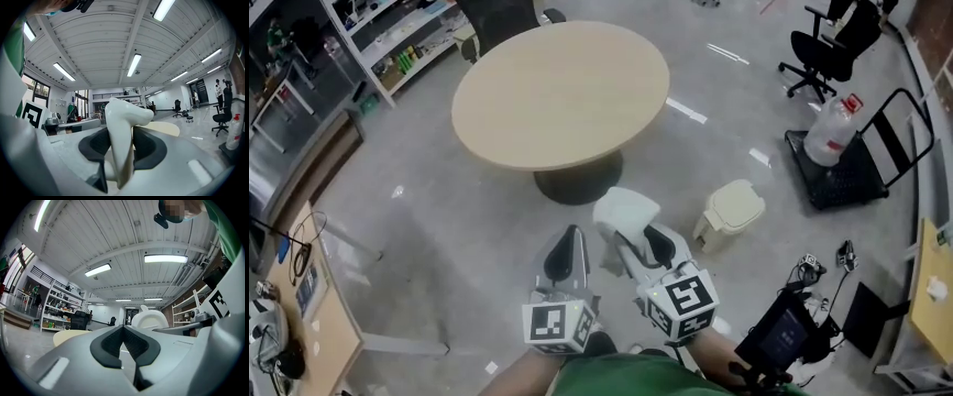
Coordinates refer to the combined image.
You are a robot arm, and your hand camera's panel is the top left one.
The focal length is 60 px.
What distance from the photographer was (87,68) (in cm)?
200.7

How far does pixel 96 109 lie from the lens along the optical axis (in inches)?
235.41

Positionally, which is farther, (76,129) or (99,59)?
(99,59)

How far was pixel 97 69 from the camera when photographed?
2.191 m

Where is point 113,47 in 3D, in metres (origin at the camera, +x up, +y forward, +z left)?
(1.528, 1.345, 0.269)

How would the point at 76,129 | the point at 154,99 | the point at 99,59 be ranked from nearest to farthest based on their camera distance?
the point at 76,129 → the point at 99,59 → the point at 154,99

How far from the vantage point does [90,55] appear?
1.469m

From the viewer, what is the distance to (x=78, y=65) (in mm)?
1727

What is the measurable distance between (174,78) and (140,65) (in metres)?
2.407

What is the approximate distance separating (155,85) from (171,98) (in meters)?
1.962

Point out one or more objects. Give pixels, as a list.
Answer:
- white soap dish (121, 126)

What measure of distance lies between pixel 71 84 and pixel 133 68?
3.876 metres

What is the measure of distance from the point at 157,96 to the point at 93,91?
6.823m

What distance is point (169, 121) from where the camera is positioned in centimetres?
277.2

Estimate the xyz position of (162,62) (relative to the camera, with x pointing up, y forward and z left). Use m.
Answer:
(1.651, 2.043, -1.748)

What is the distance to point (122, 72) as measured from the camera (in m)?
2.419

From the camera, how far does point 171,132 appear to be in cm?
58.9

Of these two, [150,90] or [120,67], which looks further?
[150,90]
